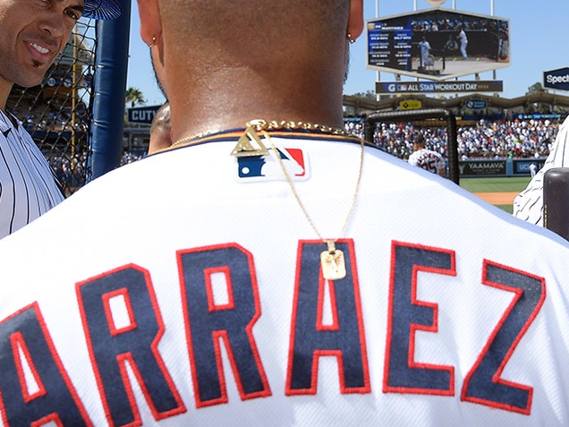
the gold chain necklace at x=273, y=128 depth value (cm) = 80
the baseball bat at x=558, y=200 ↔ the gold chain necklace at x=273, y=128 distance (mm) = 748
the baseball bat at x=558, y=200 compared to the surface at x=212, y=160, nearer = surface at x=212, y=160
